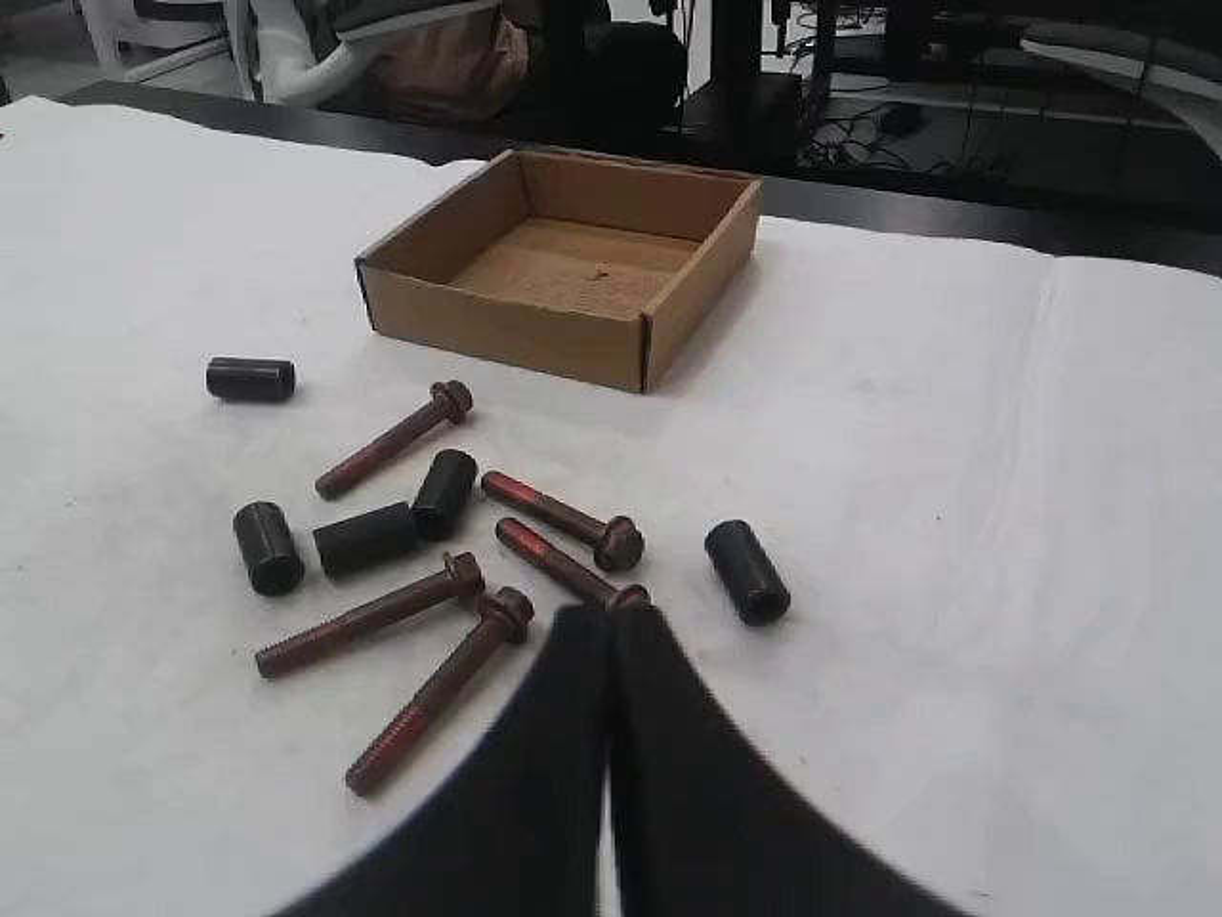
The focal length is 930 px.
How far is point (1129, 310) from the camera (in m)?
0.453
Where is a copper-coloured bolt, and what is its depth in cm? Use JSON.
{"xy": [451, 396], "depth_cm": 39.5}
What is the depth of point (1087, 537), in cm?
33.2
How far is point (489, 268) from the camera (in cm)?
51.4
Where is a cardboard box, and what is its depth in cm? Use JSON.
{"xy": [575, 266], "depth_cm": 51.2}
